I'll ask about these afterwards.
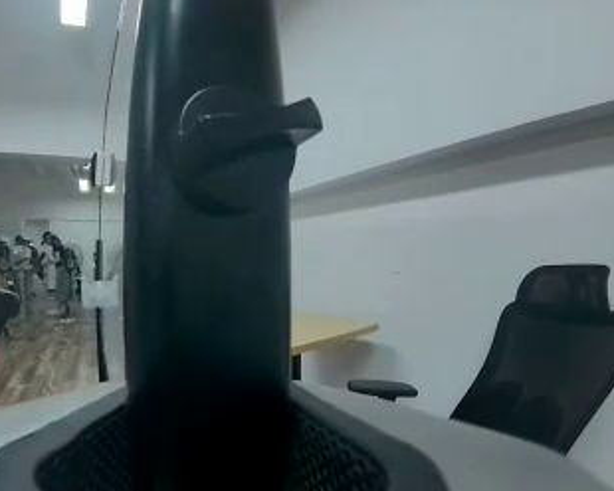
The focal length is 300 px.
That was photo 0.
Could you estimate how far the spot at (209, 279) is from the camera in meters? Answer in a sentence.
The distance between the lens and the spot at (209, 279) is 0.08 m.
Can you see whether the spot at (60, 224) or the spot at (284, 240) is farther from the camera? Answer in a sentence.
Of the spot at (60, 224) and the spot at (284, 240), the more remote from the camera is the spot at (60, 224).
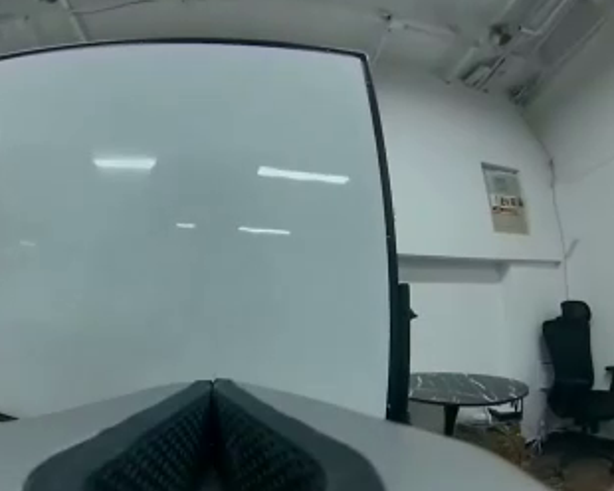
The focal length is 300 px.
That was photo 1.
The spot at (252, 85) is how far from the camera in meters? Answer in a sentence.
The camera sees the spot at (252, 85) at a depth of 0.64 m.
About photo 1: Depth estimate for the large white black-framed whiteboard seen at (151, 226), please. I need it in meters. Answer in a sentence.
The large white black-framed whiteboard seen at (151, 226) is at a depth of 0.51 m.
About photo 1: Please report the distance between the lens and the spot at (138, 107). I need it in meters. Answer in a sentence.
The spot at (138, 107) is at a depth of 0.55 m.
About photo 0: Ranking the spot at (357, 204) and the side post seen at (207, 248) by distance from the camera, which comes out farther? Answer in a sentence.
Of the two, the spot at (357, 204) and the side post seen at (207, 248), the farther is the spot at (357, 204).
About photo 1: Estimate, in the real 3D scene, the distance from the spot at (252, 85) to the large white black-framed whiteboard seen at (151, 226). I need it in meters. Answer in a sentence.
The large white black-framed whiteboard seen at (151, 226) lies at a distance from the spot at (252, 85) of about 0.40 m.
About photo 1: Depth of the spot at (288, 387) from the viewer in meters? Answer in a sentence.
Relative to the camera, the spot at (288, 387) sits at a depth of 0.52 m.
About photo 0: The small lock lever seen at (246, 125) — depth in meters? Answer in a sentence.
The small lock lever seen at (246, 125) has a depth from the camera of 0.08 m.
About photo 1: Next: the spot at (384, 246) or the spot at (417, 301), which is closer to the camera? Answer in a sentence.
Of the two, the spot at (384, 246) and the spot at (417, 301), the one nearest the camera is the spot at (384, 246).
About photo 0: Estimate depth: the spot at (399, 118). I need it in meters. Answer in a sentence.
The distance between the lens and the spot at (399, 118) is 1.46 m.
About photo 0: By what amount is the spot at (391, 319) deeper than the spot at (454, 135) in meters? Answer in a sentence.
The depth of the spot at (391, 319) exceeds that of the spot at (454, 135) by 0.34 m.
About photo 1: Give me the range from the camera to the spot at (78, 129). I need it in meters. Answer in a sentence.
The estimated depth of the spot at (78, 129) from the camera is 0.50 m.
